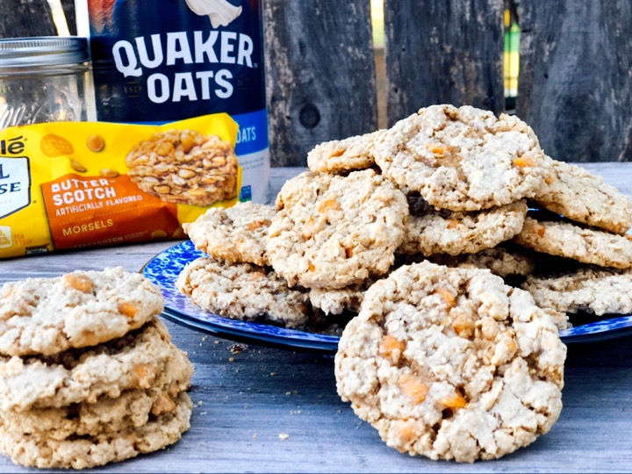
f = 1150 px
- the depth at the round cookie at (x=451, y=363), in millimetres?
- 416 millimetres
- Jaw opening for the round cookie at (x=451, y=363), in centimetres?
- 8.2 centimetres
